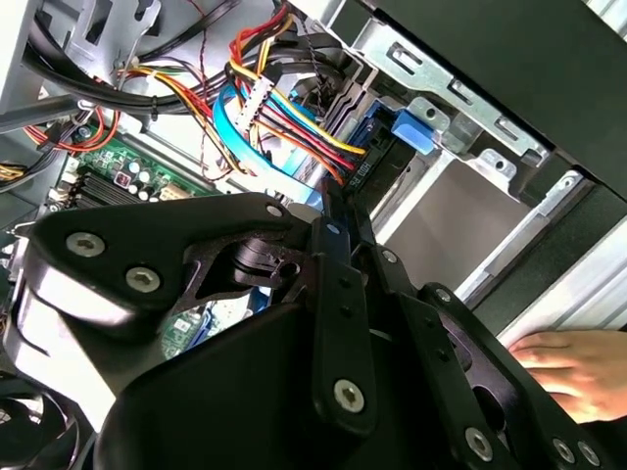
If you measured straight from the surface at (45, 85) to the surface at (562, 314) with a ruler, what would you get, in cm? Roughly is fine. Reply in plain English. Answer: Around 47 centimeters.
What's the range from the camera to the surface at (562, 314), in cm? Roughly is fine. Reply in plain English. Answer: It's 38 centimeters away.
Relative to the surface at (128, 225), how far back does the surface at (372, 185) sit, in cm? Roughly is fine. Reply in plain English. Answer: 8 centimeters.
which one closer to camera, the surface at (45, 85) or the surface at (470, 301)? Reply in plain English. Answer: I'd say the surface at (470, 301).
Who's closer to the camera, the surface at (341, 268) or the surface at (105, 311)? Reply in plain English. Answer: The surface at (105, 311) is closer to the camera.
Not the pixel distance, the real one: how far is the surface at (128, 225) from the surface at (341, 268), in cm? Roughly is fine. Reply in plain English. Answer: Close to 5 centimeters.
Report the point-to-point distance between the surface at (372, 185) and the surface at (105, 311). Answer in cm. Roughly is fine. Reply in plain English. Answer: Roughly 12 centimeters in a straight line.
